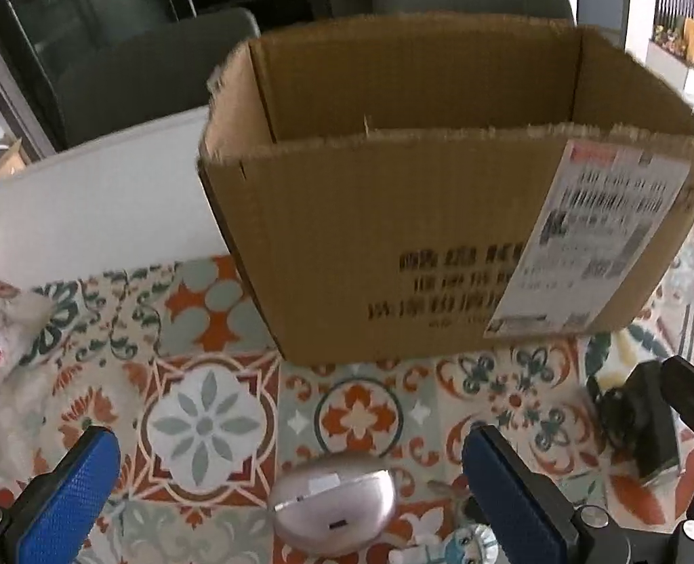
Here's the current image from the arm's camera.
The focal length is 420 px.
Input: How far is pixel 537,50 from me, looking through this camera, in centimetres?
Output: About 22.7 centimetres from the camera.
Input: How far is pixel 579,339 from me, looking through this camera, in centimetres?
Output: About 24.0 centimetres from the camera.
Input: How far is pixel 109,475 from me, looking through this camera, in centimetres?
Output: About 9.0 centimetres from the camera.
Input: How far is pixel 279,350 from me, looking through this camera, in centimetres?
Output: About 23.6 centimetres from the camera.
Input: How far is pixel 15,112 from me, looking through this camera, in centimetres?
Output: About 115.8 centimetres from the camera.
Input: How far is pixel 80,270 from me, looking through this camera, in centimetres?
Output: About 33.4 centimetres from the camera.
